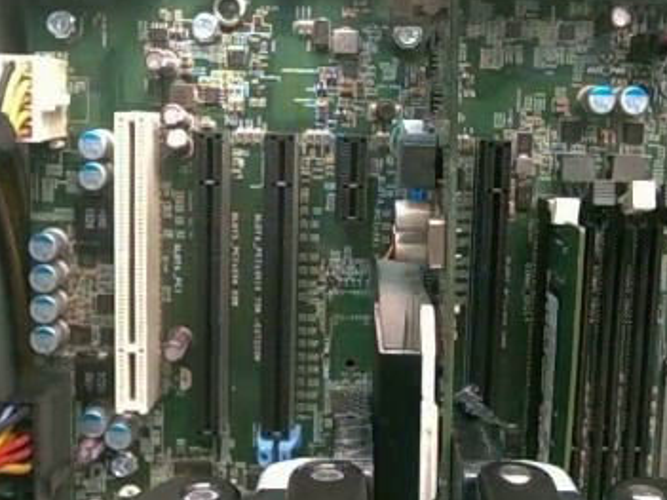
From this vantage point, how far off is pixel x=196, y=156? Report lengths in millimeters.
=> 216 mm
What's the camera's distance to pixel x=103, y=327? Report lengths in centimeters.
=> 23.0 cm
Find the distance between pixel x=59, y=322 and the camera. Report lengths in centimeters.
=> 22.7 cm
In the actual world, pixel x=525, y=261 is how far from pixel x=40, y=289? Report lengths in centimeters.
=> 14.2 cm
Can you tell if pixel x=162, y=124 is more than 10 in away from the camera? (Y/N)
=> N
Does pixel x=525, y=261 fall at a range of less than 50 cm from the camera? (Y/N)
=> Y
